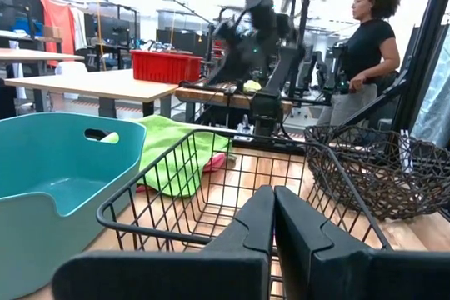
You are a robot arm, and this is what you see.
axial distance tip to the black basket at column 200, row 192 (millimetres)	341
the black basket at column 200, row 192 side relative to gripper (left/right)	left
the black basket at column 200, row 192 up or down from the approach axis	down
